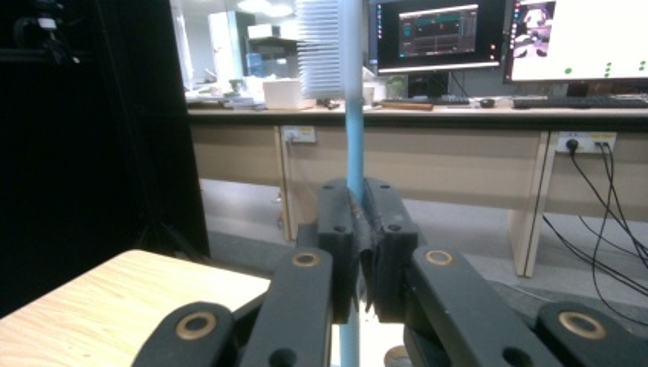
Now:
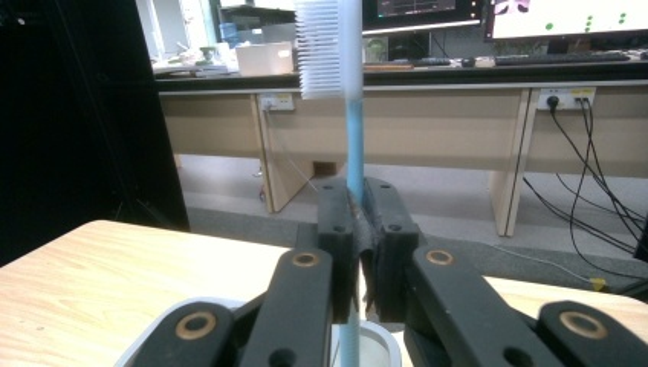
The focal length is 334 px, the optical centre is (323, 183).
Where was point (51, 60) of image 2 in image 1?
[96, 92]
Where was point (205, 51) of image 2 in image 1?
[233, 83]
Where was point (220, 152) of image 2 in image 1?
[242, 179]
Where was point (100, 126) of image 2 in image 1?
[133, 152]
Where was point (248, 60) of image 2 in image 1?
[273, 93]
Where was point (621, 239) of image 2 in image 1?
[646, 286]
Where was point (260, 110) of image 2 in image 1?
[283, 141]
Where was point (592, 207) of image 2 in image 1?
[616, 250]
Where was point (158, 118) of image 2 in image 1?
[187, 145]
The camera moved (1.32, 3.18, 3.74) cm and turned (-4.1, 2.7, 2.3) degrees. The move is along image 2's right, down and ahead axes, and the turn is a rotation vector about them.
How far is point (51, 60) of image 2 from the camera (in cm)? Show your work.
Match in image 1: (96, 92)
Lens distortion: small
Without the rotation = (96, 92) rotated by (4.1, -2.7, -2.3) degrees = (63, 72)
Shift in x = 63 - 51 = 12 px
Pixels from centre = 63 - 323 = -260 px
Depth = (focal length · move right - pixels from centre · move ahead) / shift = (334 · 1.32 - (-260) · 3.74) / 12 = (440.88 - (-972.4)) / 12 = 1413.28 / 12 = 117.8 cm
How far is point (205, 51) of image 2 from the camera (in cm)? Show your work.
Match in image 1: (233, 83)
Lens distortion: small
Without the rotation = (233, 83) rotated by (4.1, -2.7, -2.3) degrees = (209, 59)
Shift in y = 59 - 51 = 8 px, too small to triangulate
Depth ≈ 187.0 cm
